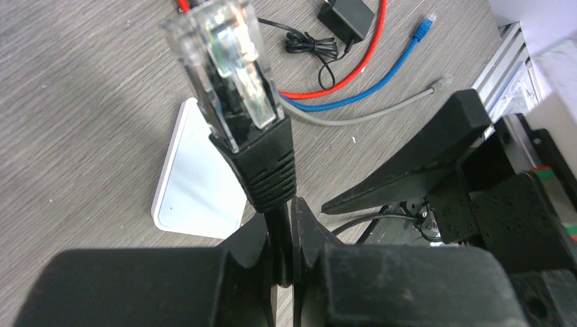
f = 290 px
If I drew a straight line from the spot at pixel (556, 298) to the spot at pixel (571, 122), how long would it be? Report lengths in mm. 67 millimetres
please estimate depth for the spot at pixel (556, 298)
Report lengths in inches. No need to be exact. 4 inches
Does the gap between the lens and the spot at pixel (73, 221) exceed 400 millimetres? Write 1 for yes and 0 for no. 0
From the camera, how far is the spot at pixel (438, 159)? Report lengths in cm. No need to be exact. 15 centimetres
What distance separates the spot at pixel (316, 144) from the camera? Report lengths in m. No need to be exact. 0.31 metres
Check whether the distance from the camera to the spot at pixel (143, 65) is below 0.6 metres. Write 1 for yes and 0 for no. 1
